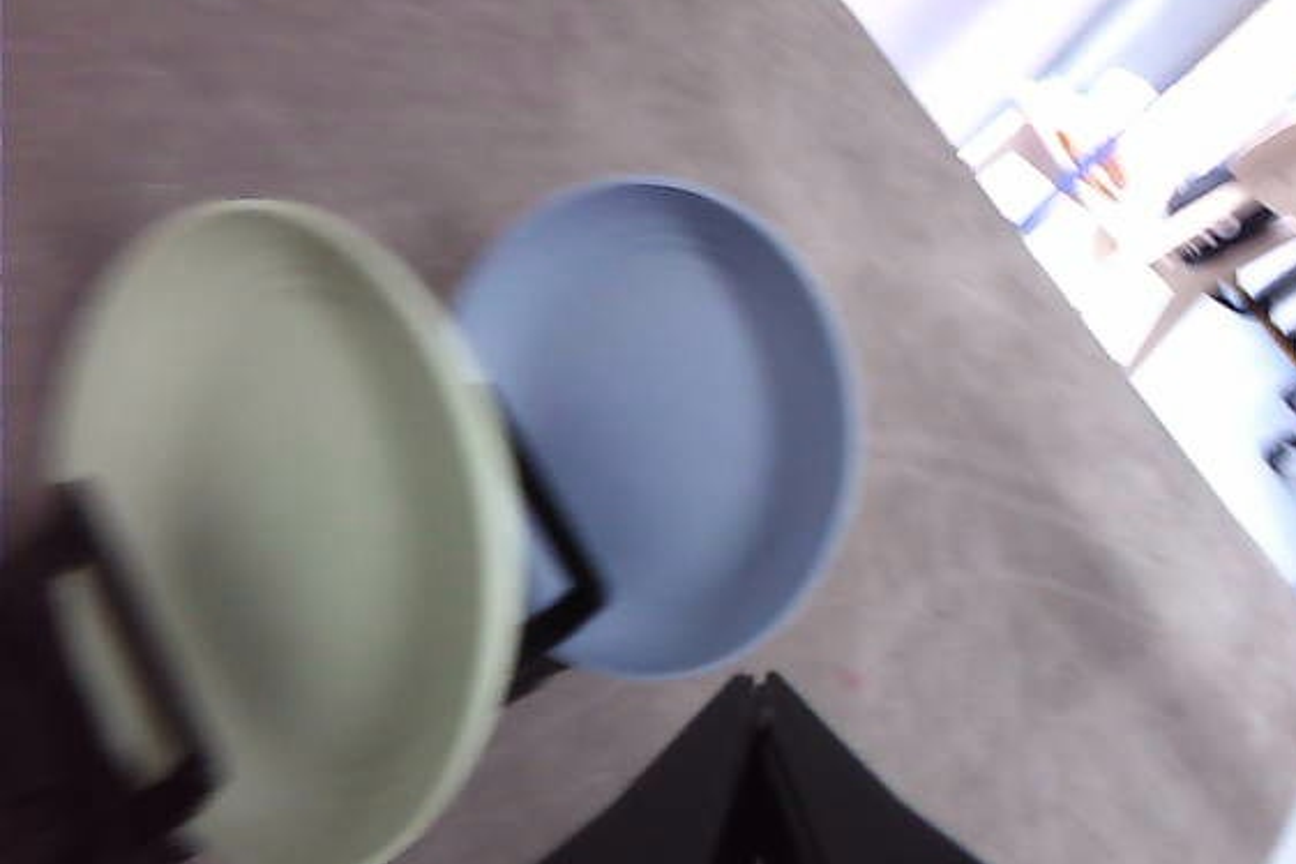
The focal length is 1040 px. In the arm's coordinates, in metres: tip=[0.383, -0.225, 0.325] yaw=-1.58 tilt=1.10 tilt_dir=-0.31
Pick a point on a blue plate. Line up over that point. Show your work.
Blue plate: pixel (658, 346)
Where the gripper would land: below the picture
Error right in the picture ≈ 0.054 m
Error up in the picture ≈ 0.256 m
Picture right, in the arm's axes = (cos(yaw), sin(yaw)) = (cos(-1.58), sin(-1.58)) = (-0.009, -1.000)
Picture up, in the arm's axes = (-sin(yaw), cos(yaw)) = (1.000, -0.009)
Move = error right × picture right + error up × picture up = 0.054 × (-0.009, -1.000) + 0.256 × (1.000, -0.009) = (0.256, -0.056) m
New position = tip + move = (0.383, -0.225) + (0.256, -0.056) = (0.639, -0.281) m
Length of the move = √(0.256² + (-0.056)²) = 0.262 m
Lined up before moving (within 0.02 m)? 0.262 ≥ 0.02, so no
